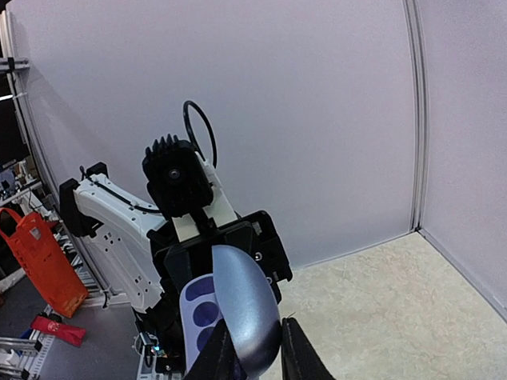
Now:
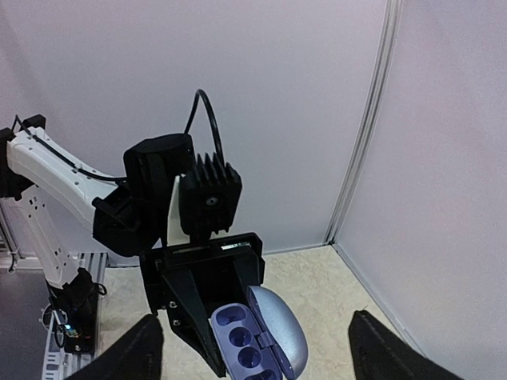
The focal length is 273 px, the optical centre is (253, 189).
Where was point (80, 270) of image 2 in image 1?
[162, 294]
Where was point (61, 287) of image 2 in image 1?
[144, 311]
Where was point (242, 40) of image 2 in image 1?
[269, 49]
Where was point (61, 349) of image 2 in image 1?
[153, 370]
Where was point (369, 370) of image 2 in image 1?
on the gripper
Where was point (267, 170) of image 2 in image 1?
[333, 168]
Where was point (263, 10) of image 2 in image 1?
[278, 14]
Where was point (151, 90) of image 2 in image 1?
[200, 118]
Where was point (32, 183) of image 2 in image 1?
[101, 223]
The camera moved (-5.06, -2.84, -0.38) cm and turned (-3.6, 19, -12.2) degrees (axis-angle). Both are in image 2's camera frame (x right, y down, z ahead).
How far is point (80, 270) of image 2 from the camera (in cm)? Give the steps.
Match in image 1: (162, 294)
Lens distortion: too large to triangulate
Estimated depth ≈ 44.2 cm
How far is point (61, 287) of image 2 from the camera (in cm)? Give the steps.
Match in image 1: (144, 311)
Lens distortion: too large to triangulate
Estimated depth ≈ 38.9 cm
